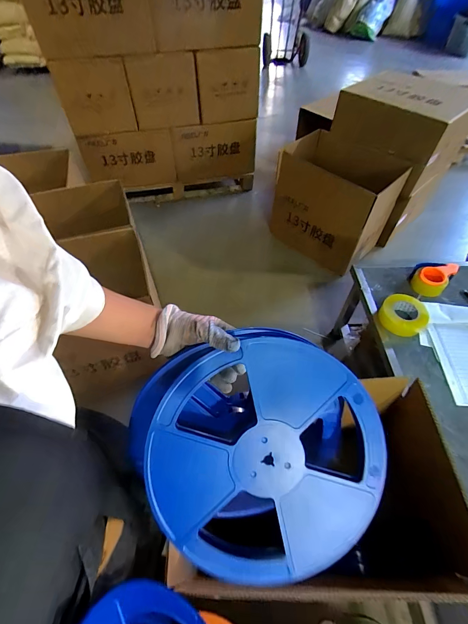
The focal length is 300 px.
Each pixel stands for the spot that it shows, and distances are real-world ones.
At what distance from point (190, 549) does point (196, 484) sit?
0.267 ft

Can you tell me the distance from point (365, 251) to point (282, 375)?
1.584 meters

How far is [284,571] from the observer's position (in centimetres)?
40.3

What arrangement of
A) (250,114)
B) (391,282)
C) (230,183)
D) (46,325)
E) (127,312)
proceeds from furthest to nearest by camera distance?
(230,183) → (250,114) → (391,282) → (127,312) → (46,325)

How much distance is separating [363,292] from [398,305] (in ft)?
0.400

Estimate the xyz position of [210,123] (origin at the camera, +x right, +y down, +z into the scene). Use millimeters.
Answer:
(-142, -1149, 1843)

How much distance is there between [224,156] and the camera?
2.019 m

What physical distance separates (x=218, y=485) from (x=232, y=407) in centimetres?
10.5

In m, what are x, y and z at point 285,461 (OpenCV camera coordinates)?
(0.069, 0.202, 0.410)

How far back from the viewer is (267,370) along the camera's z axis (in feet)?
1.373

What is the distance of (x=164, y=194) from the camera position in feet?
7.036

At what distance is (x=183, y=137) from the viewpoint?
189.1 cm

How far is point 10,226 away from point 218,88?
1901 mm

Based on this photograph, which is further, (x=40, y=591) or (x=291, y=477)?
(x=291, y=477)

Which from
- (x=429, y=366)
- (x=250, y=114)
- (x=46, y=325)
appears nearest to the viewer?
(x=46, y=325)

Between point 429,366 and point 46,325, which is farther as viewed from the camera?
point 429,366

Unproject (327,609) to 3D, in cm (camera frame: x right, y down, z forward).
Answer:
(28.7, 91.1, 92.7)

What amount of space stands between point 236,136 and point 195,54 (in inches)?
18.53

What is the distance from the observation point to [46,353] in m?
0.203

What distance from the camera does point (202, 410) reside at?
0.449 metres

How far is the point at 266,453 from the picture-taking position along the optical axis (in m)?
0.408

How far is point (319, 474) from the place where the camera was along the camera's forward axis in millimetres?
414

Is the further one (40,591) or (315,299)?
(315,299)
